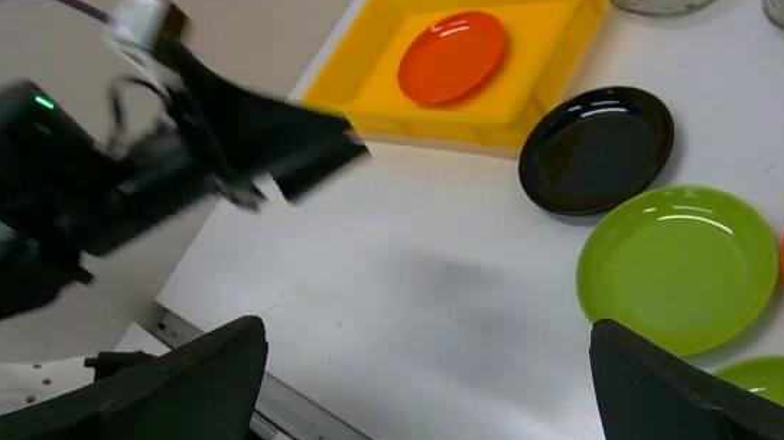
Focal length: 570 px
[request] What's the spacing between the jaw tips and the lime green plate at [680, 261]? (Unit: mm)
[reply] It's 361 millimetres.
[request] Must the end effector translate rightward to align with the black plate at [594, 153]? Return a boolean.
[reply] True
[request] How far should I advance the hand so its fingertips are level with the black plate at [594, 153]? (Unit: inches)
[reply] That'd be 13.8 inches.
